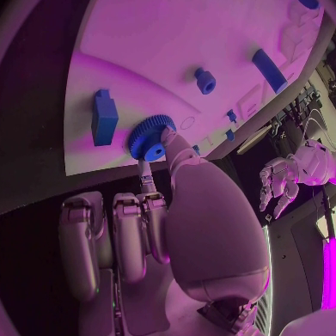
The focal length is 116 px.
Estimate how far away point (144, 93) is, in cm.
8.4
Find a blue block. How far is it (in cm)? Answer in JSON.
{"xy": [103, 117], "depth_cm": 5.6}
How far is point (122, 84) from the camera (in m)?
0.067
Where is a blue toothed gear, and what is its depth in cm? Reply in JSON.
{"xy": [151, 137], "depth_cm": 11.9}
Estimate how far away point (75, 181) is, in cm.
12.2
